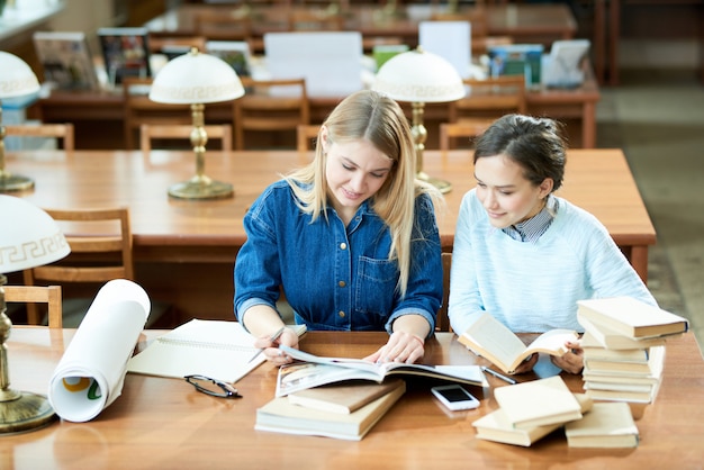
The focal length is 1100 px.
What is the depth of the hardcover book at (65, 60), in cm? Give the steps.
Endpoints: (33, 34), (98, 87)
Physical size ≈ 41.8 cm
Size in the image = sqrt((98 - 33)^2 + (87 - 34)^2) = 84 px
Distance from the camera = focal length * physical size / size in the image = 1100 * 41.8 / 84 = 547.4 cm
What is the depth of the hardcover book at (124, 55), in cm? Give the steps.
Endpoints: (119, 27), (119, 84)
Physical size ≈ 28.6 cm
Size in the image = 84 - 27 = 57 px
Distance from the camera = focal length * physical size / size in the image = 1100 * 28.6 / 57 = 551.9 cm
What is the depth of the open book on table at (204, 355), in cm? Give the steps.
Endpoints: (144, 348), (265, 359)
Physical size ≈ 24.9 cm
Size in the image = sqrt((265 - 144)^2 + (359 - 348)^2) = 121 px
Distance from the camera = focal length * physical size / size in the image = 1100 * 24.9 / 121 = 226.4 cm
